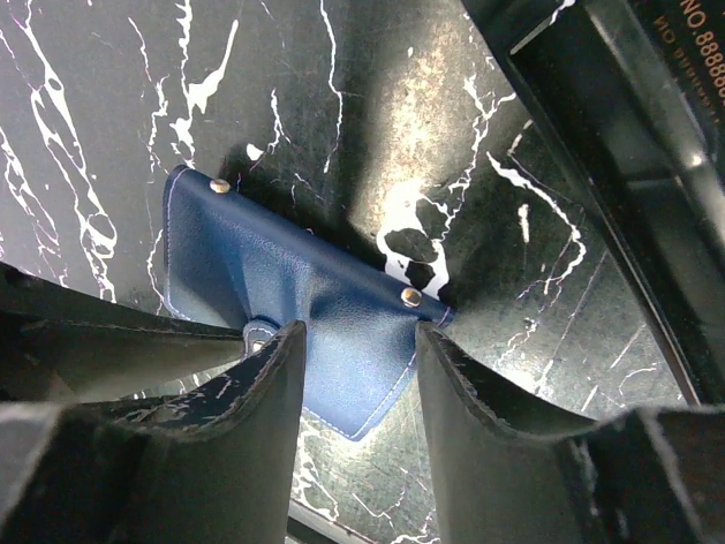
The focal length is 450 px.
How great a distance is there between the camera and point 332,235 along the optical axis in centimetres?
15.5

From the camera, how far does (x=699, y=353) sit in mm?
85

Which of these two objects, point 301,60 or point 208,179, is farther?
point 208,179

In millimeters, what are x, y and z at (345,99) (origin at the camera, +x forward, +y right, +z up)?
(131, -5, 50)

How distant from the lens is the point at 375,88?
0.410ft

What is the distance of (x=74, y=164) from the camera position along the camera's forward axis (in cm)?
20.0

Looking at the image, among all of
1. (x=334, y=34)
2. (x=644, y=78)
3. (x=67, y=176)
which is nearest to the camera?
(x=644, y=78)

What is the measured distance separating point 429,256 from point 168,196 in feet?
0.301

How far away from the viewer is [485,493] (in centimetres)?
6.6

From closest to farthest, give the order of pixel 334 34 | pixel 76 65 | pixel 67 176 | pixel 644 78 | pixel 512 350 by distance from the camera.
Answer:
pixel 644 78 → pixel 334 34 → pixel 512 350 → pixel 76 65 → pixel 67 176

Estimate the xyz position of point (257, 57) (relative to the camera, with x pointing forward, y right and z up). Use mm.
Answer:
(136, -32, 65)

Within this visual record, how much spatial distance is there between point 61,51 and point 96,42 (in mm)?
21

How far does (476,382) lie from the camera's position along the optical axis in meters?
0.093

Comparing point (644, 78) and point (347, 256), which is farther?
point (347, 256)

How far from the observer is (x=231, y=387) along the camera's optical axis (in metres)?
0.091

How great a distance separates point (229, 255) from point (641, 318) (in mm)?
130

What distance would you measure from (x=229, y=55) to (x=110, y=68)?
2.24 inches

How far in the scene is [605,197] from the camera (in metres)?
0.081

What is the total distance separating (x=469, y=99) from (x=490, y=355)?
0.081 m

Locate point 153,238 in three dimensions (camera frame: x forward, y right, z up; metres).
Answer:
(0.199, -0.092, 0.015)

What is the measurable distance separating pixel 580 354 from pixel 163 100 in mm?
164

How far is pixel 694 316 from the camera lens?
0.263 feet

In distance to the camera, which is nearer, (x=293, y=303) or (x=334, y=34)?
(x=334, y=34)
